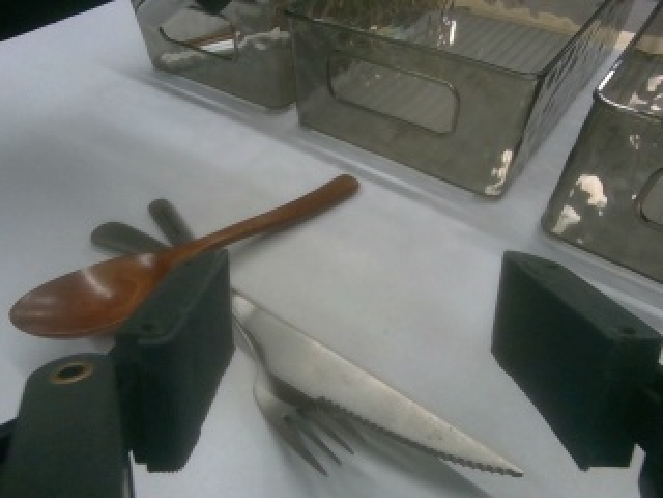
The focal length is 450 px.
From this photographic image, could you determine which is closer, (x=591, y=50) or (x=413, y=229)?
(x=413, y=229)

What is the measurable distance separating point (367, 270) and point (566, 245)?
10.5cm

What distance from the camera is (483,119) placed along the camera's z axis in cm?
23.1

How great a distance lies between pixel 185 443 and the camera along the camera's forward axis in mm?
72

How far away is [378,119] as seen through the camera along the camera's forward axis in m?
0.271

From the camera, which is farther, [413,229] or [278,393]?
[413,229]

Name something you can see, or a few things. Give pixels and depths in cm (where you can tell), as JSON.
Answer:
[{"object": "fork", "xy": [293, 416], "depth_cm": 17.6}, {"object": "knife", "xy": [371, 401], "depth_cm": 16.4}, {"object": "wooden spoon", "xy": [154, 272]}]

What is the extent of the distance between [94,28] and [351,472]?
19.12 inches

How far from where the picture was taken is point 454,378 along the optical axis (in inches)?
7.43

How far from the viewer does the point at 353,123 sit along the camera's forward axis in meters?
0.286

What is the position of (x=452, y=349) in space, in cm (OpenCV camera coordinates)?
(5.3, 4.4, 19.8)

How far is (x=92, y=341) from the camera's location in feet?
0.666

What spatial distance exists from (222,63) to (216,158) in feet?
0.279

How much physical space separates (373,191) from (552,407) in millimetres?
198

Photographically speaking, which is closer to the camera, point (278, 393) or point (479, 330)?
point (278, 393)

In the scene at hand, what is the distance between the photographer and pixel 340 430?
17.3 cm

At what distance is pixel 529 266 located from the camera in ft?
0.299

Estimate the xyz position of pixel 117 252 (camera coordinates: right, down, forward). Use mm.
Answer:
(-115, 2, 239)
